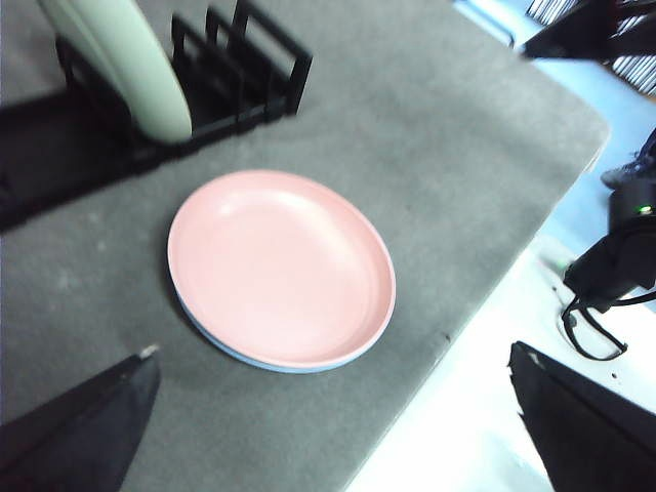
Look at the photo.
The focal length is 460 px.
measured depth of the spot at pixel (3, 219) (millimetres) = 371
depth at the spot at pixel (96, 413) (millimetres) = 96
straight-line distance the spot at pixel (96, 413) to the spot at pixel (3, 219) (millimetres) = 354
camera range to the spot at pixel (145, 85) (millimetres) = 345
